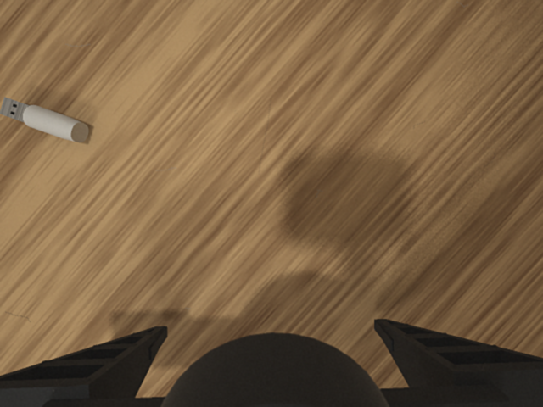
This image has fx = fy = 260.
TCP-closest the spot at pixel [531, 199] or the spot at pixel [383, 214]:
spot at pixel [383, 214]
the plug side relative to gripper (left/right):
left
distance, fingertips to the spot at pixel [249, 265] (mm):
32
